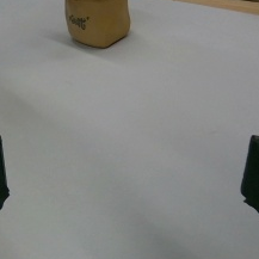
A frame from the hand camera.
The spot at pixel <235, 253> from the tan cup at <97, 16>, distance? (Unit: meters) Roughly is fine.
=> 0.26
Give me the depth of the tan cup at <97, 16>. (Unit: meters) Roughly is fine.
=> 0.29
How far away does the spot at pixel <56, 211> sit from the point where this was shot? (Unit: meters) Roughly is fine.
=> 0.17
